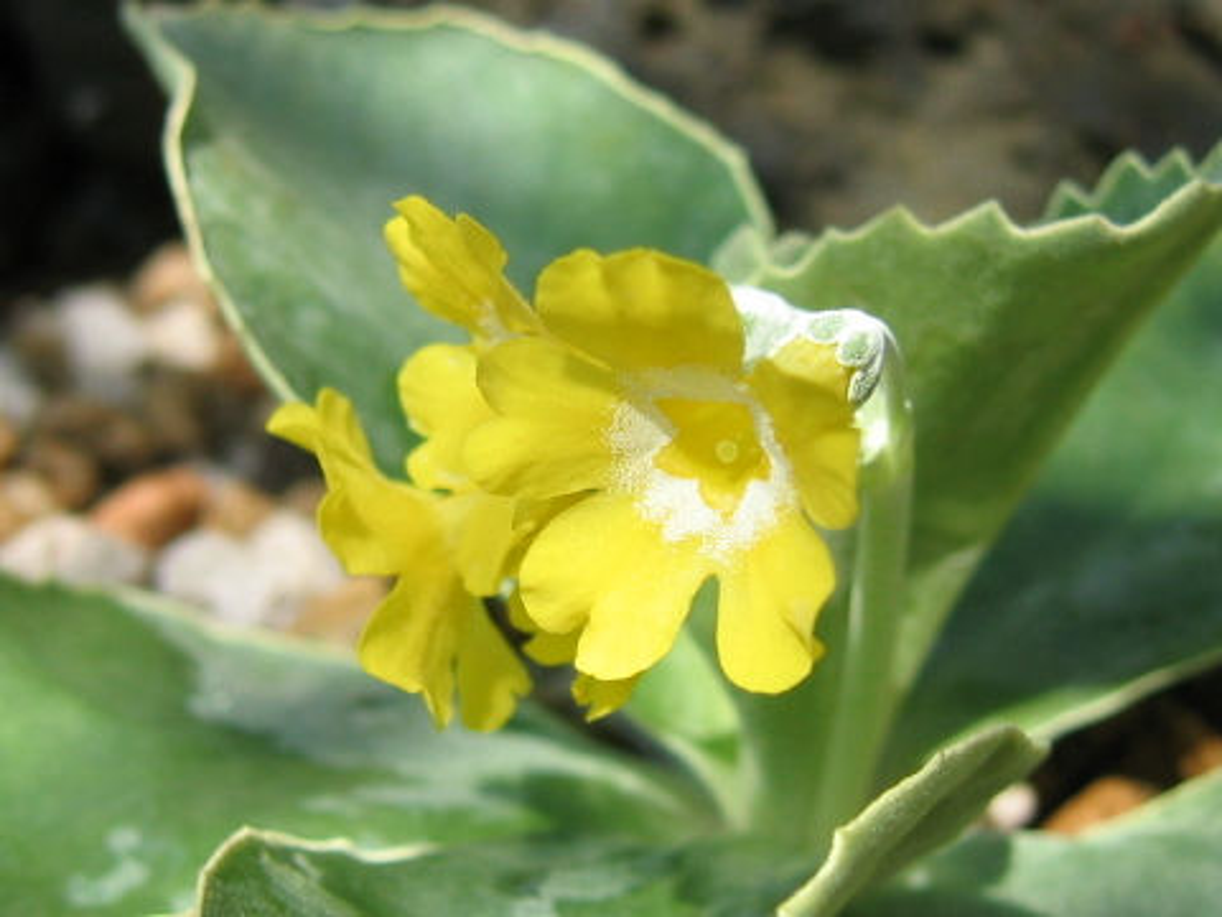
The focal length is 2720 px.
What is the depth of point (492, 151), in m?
0.215
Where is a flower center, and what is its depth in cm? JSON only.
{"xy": [714, 449], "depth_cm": 14.4}
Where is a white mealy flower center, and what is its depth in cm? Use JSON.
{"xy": [696, 487], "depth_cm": 14.3}
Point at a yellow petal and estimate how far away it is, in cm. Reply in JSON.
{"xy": [642, 309], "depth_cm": 13.6}
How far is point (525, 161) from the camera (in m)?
0.214
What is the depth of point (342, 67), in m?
0.213
